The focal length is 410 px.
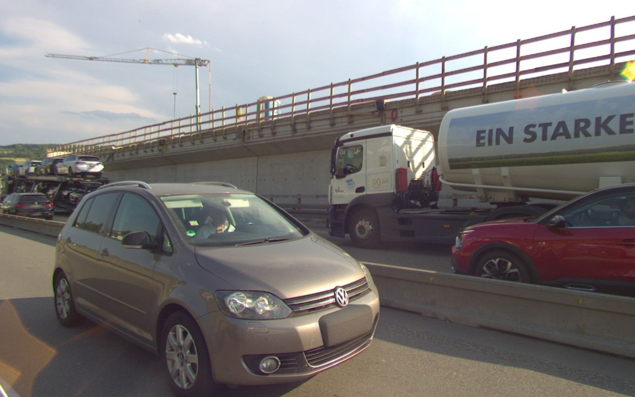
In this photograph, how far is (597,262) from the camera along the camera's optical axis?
4.48 m

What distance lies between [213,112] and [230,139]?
2.47m

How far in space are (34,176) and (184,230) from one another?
102 feet

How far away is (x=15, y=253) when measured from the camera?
1084 cm

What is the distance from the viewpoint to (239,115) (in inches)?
968

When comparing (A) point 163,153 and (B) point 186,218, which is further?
(A) point 163,153

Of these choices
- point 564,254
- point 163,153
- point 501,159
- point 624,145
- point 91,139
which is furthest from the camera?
point 91,139

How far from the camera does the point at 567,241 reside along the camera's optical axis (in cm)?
467

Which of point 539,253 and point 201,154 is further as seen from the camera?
point 201,154

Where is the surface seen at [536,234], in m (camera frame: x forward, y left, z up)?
(4.94, -2.66, -0.42)

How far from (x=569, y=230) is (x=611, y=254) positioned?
471mm

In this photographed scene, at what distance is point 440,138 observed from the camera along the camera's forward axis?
1100 centimetres

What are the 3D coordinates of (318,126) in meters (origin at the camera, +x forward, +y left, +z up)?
(20.19, -0.06, 3.44)

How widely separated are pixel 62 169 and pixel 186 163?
25.4 ft

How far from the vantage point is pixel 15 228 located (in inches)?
714

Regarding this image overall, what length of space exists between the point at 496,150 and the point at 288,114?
577 inches

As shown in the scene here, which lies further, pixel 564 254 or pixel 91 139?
pixel 91 139

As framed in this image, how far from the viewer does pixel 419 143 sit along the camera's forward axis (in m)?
10.2

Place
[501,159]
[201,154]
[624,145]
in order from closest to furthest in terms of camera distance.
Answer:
1. [624,145]
2. [501,159]
3. [201,154]

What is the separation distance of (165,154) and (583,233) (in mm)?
30234

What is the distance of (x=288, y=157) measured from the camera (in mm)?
23375

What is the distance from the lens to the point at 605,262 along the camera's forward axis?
175 inches

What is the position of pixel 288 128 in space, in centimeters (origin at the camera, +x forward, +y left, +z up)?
(2170, 150, 361)
